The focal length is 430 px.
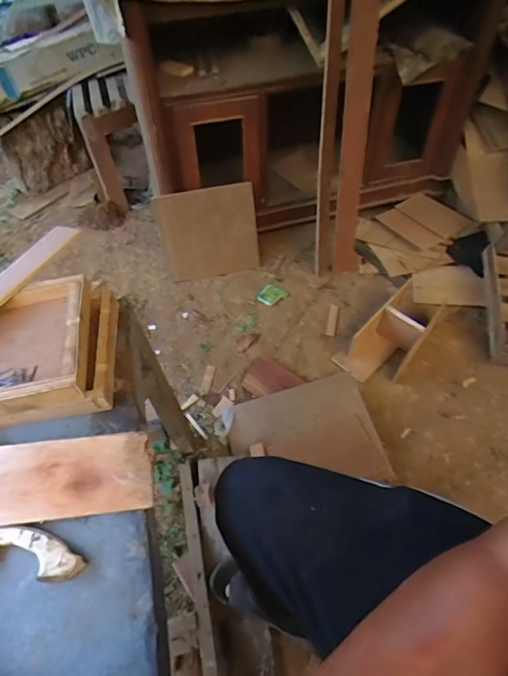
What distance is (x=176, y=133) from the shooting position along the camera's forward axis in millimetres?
1325

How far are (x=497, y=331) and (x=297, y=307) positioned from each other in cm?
62.9

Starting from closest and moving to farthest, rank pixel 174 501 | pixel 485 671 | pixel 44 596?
1. pixel 485 671
2. pixel 44 596
3. pixel 174 501

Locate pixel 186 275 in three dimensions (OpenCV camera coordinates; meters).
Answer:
(-0.257, -0.239, 1.617)

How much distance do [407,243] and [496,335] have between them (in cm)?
49.3

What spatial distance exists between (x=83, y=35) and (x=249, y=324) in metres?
1.433

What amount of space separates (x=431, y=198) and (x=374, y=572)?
1.593 m

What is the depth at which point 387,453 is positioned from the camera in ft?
3.702

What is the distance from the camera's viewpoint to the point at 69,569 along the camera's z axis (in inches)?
19.48

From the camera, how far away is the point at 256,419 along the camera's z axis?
1222 mm

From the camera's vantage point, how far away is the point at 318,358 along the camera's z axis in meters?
1.341

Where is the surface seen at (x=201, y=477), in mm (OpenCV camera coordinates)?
(-134, 361, 1098)

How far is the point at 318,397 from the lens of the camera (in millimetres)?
1213

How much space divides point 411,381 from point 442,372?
0.115 meters

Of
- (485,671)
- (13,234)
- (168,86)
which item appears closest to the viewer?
(485,671)

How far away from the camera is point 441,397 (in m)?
1.238

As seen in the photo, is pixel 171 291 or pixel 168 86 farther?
pixel 171 291

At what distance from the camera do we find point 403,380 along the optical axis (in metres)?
1.257

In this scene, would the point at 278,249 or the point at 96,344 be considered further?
the point at 278,249

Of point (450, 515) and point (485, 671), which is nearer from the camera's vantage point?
point (485, 671)

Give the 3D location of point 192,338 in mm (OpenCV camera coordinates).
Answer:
(-211, 3, 1455)

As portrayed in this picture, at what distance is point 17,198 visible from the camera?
2075 mm

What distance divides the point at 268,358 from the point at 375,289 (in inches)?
19.85
